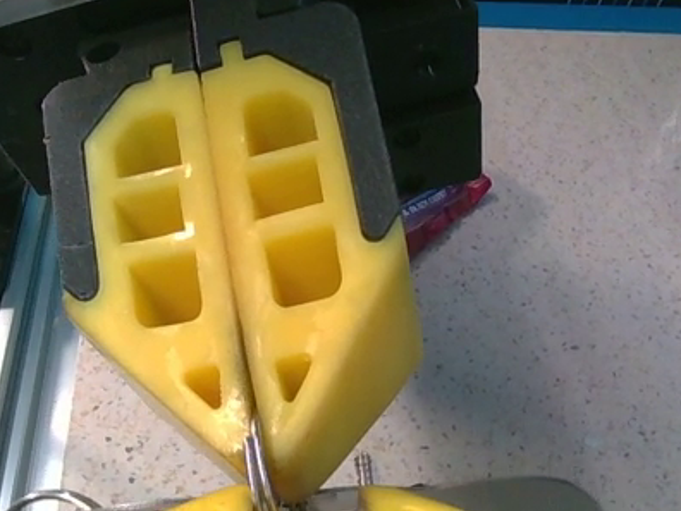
Looking through the camera, the spot at pixel (x=563, y=422) is about 38.2 cm away.
The camera's distance to the spot at pixel (x=153, y=474) comes out to 32.6 cm.
The spot at pixel (x=394, y=341) is at a depth of 9.8 cm.
The depth of the spot at pixel (x=410, y=205) is 45.2 cm.
From the lens, the spot at pixel (x=446, y=300) is about 43.2 cm away.
